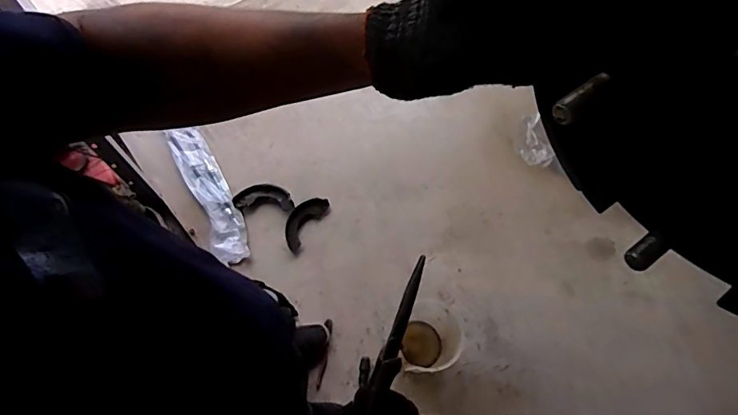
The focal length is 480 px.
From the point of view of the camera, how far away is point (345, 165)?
1707 mm

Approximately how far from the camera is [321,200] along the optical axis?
1598 millimetres

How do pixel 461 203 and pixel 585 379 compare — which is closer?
pixel 585 379

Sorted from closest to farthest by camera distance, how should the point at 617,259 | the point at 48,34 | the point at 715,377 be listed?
the point at 48,34 → the point at 715,377 → the point at 617,259

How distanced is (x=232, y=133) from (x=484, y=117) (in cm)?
93.1

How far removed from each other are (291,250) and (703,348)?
4.269 feet

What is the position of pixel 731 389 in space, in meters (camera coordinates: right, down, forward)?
(1.059, 0.531, 1.390)

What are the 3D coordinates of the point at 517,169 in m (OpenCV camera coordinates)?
(0.532, -0.135, 1.698)

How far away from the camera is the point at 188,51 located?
33.0 centimetres

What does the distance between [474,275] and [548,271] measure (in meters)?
0.252

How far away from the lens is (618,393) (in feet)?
4.670

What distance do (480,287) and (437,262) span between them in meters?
0.161

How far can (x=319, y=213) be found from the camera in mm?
1615

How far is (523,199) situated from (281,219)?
2.775ft

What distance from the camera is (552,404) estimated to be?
1.403 m

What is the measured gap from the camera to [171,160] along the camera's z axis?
1.703 m

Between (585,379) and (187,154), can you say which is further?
(187,154)

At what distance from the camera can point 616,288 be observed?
1.538m

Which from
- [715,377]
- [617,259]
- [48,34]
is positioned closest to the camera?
[48,34]

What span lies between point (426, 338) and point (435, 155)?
2.121 ft

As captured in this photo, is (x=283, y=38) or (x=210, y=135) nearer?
(x=283, y=38)

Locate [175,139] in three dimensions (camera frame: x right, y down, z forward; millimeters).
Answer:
(-682, -240, 1673)

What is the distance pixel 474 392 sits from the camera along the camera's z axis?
4.701ft
